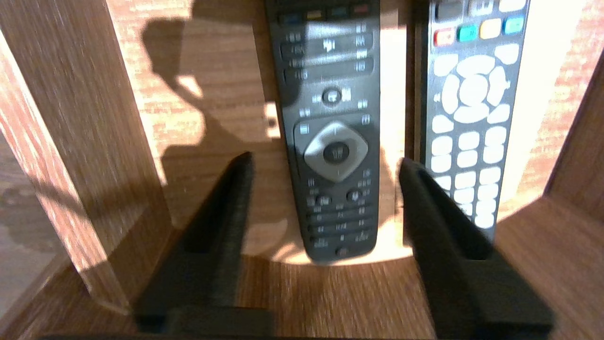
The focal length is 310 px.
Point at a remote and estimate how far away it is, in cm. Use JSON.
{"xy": [323, 31], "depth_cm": 13.4}
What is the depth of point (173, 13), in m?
0.14
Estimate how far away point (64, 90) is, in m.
0.10
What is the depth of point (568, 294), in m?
0.15
